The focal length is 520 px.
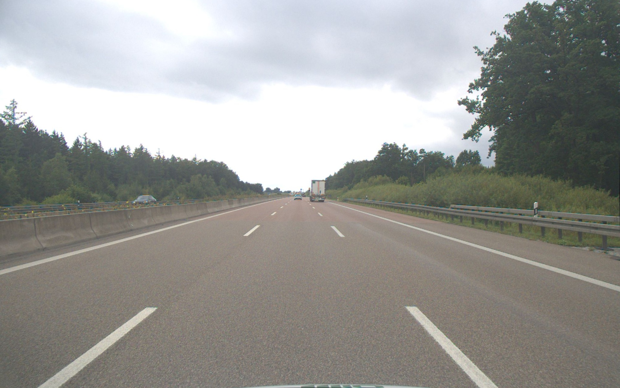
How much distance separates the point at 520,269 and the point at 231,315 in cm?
692

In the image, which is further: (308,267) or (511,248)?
(511,248)

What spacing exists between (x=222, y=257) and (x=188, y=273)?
8.11 ft

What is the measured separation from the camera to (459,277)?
993 centimetres

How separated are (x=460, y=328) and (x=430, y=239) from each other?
1195cm

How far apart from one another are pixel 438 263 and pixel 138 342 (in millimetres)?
7907

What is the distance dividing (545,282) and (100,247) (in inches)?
448

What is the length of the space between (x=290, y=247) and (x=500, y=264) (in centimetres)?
579

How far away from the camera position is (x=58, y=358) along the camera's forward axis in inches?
189

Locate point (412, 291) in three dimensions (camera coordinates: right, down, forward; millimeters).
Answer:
(1553, 1529, 8336)

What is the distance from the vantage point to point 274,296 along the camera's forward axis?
25.9 ft

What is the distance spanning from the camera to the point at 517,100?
52.3 m

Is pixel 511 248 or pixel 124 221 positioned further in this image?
pixel 124 221

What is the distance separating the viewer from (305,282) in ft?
30.2

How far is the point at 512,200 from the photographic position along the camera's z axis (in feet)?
117

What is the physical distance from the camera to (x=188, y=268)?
35.2 feet

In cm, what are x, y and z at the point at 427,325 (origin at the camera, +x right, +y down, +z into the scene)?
(133, 151, 614)

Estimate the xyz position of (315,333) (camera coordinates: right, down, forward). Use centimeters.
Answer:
(1, 150, 573)

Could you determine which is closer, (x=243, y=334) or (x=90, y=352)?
(x=90, y=352)

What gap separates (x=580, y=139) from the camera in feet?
162

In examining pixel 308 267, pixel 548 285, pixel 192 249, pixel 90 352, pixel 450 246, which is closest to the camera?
pixel 90 352

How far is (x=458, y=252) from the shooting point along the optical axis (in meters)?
14.0

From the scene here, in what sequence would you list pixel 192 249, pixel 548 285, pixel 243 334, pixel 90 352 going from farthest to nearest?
1. pixel 192 249
2. pixel 548 285
3. pixel 243 334
4. pixel 90 352
